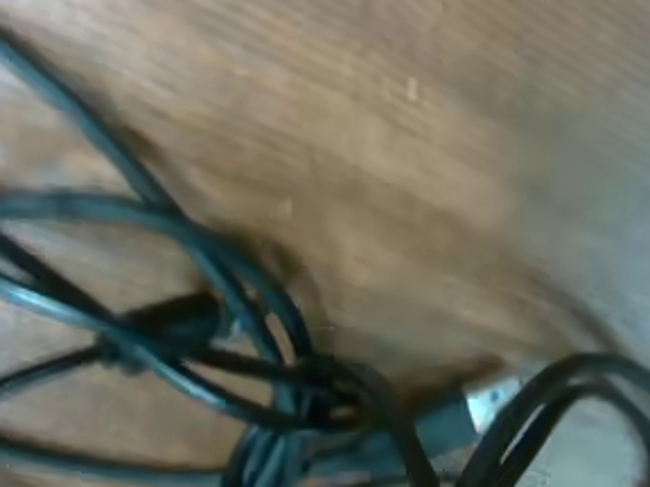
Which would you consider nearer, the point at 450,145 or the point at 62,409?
the point at 450,145

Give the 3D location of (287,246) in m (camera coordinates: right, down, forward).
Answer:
(-0.007, 0.001, 0.149)

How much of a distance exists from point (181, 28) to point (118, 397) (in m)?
0.077

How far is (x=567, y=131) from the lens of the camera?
14.1 cm

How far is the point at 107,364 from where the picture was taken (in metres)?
0.157

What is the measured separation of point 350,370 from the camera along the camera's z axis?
6.16 inches

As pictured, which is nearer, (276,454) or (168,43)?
(168,43)

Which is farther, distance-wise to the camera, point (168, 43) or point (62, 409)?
point (62, 409)

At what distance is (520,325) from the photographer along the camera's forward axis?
15.8 cm

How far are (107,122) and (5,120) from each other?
1.6cm

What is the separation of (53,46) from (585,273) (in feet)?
0.362

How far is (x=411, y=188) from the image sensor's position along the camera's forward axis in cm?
14.5

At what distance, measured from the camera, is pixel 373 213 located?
146 millimetres

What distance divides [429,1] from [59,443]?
0.391 ft

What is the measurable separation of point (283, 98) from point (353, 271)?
3.7cm

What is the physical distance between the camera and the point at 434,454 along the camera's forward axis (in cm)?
16.5

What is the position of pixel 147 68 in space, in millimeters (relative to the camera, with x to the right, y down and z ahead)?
(-29, -30, 134)

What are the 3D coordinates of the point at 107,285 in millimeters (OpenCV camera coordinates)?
(-41, 9, 151)

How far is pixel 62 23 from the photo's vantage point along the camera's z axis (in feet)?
0.431

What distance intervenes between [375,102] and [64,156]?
0.056 meters

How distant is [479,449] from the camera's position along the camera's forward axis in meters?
0.158
